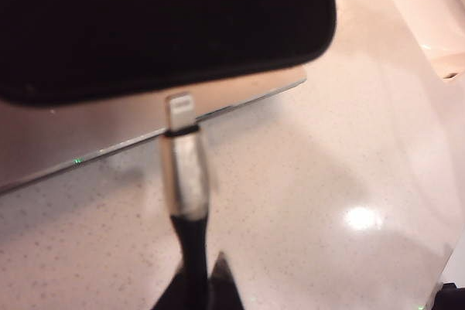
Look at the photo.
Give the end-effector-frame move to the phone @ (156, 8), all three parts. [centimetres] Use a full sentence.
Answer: From the current fingertip position, the phone @ (156, 8) is reached by moving 0.6 centimeters to the left, 6.6 centimeters up and 0.3 centimeters forward.
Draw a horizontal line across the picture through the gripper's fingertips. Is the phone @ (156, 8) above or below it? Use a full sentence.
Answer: The phone @ (156, 8) appears above the gripper's fingertips in the picture.
